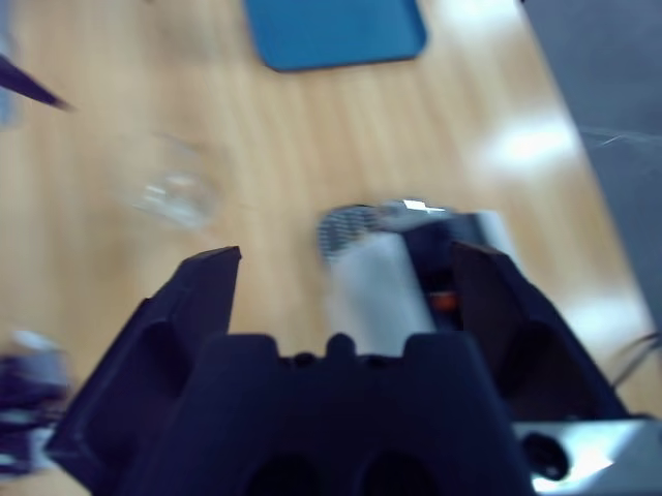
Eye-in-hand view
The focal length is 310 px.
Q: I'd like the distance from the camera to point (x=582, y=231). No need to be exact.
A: 0.41 meters
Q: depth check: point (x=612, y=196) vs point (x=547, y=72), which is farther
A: Point (x=612, y=196)
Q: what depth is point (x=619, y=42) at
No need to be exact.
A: 1.53 meters
